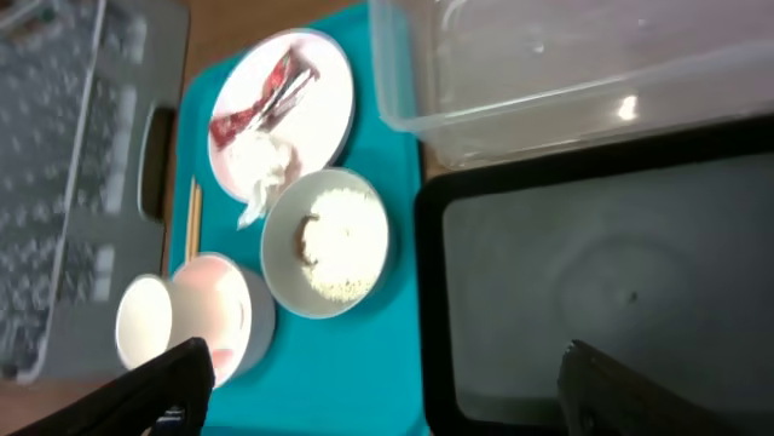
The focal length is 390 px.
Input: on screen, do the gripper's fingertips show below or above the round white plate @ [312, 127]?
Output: In the image, the gripper's fingertips are below the round white plate @ [312, 127].
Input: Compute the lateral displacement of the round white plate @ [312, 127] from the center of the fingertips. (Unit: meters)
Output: The TCP must translate sideways to align with the round white plate @ [312, 127], by 0.073 m to the left.
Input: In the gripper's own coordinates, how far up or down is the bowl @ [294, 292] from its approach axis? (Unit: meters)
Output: The gripper's vertical error to the bowl @ [294, 292], expressed in its own frame, is 0.124 m down.
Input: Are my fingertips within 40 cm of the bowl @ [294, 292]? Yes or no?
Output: Yes.
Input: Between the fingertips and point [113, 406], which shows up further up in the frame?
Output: In the frame, the fingertips appear further up.
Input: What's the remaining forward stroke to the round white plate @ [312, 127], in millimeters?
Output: The forward offset of the round white plate @ [312, 127] from the gripper's fingertips along the tool axis is 318 mm.
